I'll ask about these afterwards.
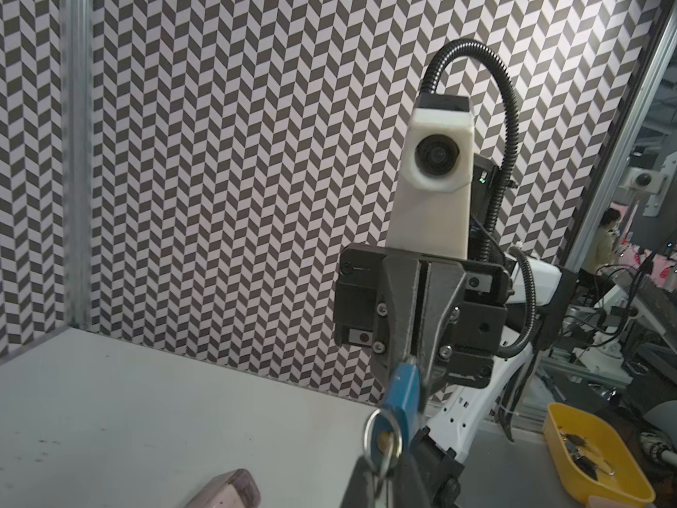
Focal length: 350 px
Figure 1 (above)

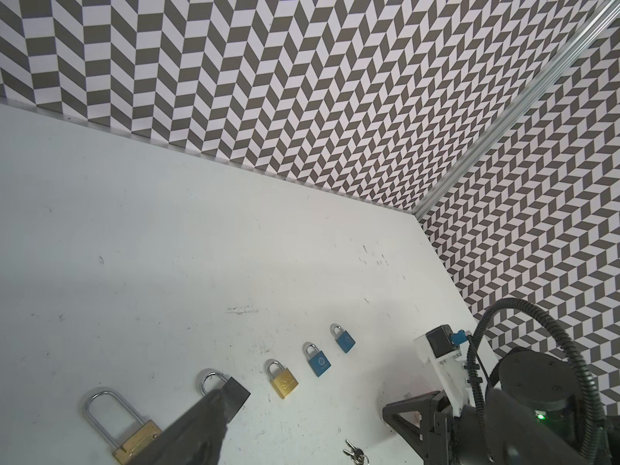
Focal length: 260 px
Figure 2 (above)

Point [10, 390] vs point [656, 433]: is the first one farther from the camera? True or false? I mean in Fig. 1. False
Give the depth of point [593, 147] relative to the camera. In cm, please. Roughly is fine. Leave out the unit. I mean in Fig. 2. 50
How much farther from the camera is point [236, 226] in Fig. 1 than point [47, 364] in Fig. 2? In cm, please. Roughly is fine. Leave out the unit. 52
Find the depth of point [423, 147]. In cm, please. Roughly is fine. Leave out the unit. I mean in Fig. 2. 67
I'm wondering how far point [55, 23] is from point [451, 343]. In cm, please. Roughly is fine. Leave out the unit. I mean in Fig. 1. 82
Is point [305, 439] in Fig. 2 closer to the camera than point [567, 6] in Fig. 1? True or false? True
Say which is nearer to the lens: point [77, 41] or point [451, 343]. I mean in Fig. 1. point [451, 343]
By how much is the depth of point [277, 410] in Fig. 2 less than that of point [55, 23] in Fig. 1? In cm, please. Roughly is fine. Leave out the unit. 37
